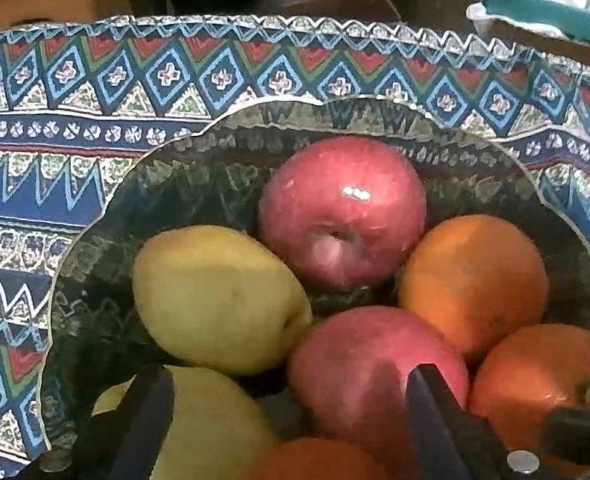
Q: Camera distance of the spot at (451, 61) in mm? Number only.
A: 287
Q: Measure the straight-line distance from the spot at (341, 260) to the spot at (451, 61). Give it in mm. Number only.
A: 184
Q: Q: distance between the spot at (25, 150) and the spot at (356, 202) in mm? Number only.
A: 213
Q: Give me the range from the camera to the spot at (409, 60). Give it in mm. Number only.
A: 282
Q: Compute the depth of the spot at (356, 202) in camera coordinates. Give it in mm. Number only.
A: 183
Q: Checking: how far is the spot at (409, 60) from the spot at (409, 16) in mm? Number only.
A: 414
